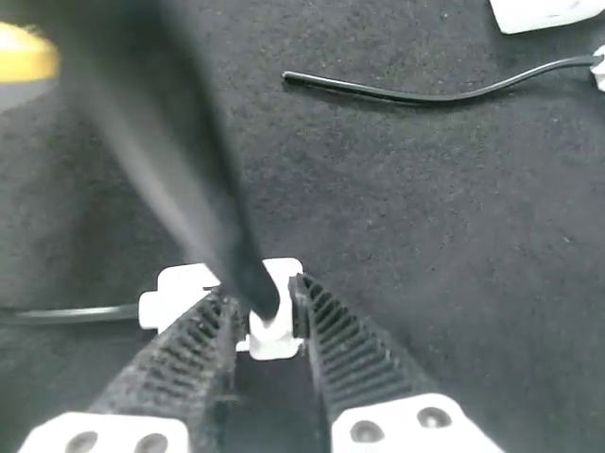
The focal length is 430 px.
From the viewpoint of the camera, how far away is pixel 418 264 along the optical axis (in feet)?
0.559

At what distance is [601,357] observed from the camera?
0.568 ft

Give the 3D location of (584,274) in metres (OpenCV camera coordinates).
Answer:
(0.118, 0.022, 0.176)

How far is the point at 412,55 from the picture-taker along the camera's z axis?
0.179 metres

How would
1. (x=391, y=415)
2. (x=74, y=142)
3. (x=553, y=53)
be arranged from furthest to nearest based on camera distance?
(x=553, y=53)
(x=74, y=142)
(x=391, y=415)

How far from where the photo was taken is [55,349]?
0.155 m

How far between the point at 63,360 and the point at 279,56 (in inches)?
5.55

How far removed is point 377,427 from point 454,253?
0.111 metres

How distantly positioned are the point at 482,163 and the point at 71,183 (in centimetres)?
16.2

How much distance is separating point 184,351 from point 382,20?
153 millimetres

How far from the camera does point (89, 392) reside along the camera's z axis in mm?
154

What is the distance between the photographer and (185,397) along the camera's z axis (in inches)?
3.22

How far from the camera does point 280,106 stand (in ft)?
0.563

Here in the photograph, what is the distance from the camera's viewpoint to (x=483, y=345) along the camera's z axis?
0.169 metres

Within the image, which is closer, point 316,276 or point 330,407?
point 330,407

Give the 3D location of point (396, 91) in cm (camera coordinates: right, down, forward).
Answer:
(4.1, -5.3, 17.6)

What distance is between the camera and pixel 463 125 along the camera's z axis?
178mm

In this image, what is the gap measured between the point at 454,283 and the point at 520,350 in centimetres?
3.7

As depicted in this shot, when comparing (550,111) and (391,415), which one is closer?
(391,415)

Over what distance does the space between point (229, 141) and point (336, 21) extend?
67 mm

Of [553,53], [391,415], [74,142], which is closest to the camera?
[391,415]

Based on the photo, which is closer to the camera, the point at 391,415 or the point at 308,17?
the point at 391,415

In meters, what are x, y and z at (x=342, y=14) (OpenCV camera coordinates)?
(0.019, -0.085, 0.178)
